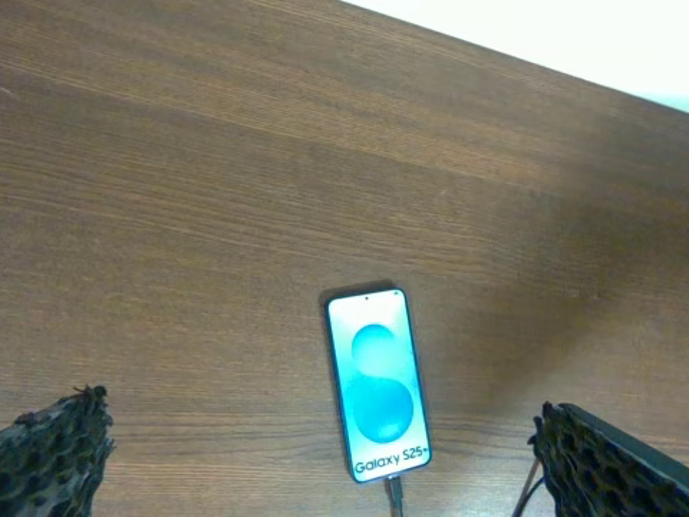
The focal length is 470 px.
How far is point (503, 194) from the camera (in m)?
0.48
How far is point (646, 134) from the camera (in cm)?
55.5
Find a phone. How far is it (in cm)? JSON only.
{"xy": [381, 397], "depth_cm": 40.4}
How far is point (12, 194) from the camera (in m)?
0.34
